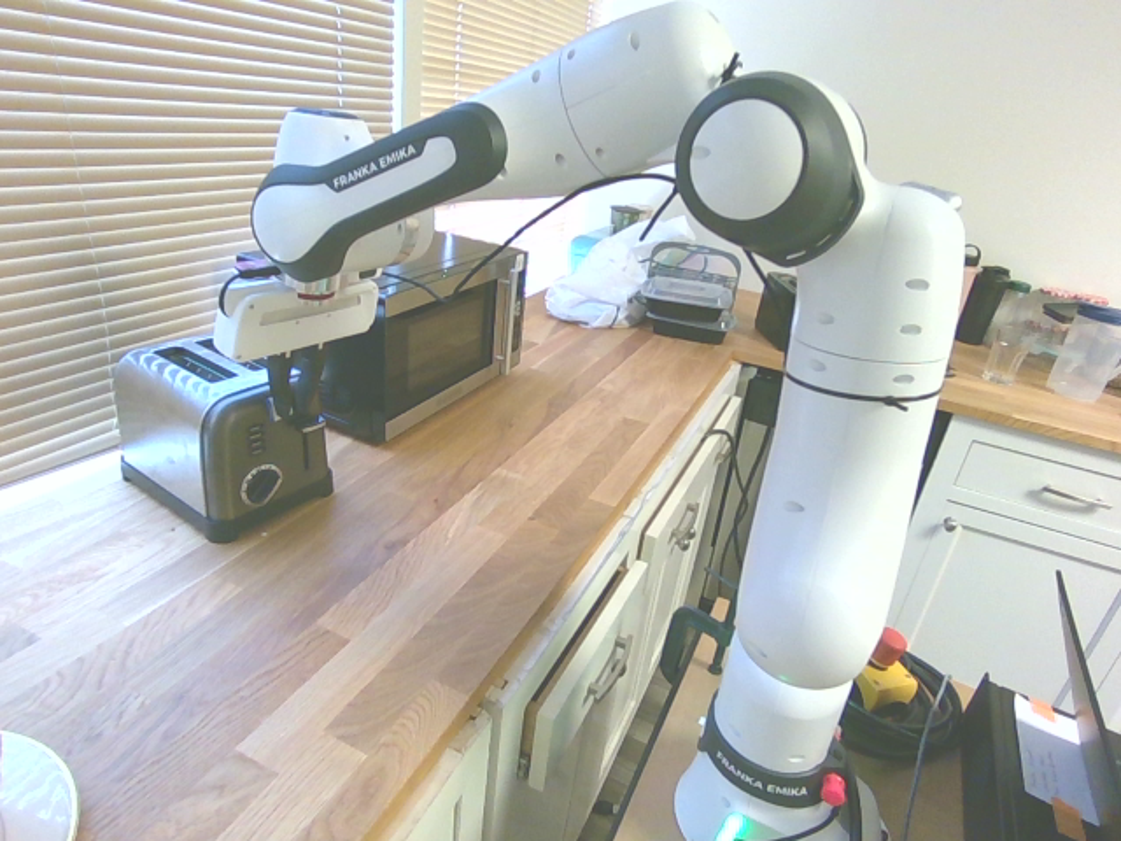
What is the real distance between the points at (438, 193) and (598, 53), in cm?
15.5
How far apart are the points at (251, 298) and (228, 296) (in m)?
0.021
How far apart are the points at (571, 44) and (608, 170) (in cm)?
9.3
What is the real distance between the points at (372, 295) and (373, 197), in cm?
29.7
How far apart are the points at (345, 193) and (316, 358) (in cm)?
31.0
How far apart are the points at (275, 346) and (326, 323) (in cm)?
7.0
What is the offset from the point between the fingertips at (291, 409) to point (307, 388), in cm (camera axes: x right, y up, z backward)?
2.1, 2.5, 0.6
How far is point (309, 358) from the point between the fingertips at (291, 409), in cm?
7.1
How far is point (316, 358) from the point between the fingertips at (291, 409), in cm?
7.5
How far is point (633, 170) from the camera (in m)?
0.541
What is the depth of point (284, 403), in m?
0.821
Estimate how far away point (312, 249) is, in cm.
59.0
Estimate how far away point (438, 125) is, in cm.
52.4
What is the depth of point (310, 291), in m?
0.739
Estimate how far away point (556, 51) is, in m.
0.521
